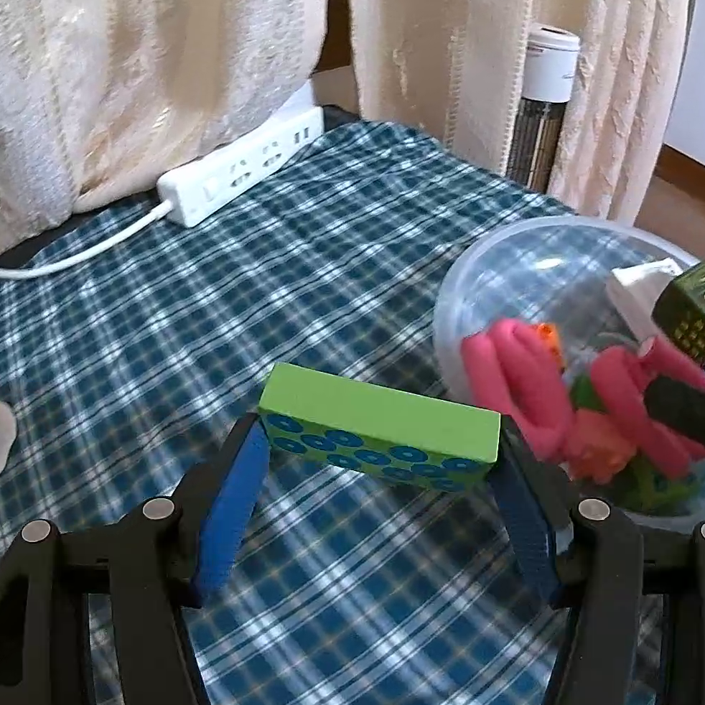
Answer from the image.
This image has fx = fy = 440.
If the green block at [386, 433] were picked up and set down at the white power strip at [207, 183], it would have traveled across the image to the left.
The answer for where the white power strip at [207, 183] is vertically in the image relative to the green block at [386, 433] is up.
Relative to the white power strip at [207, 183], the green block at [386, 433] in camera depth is closer.
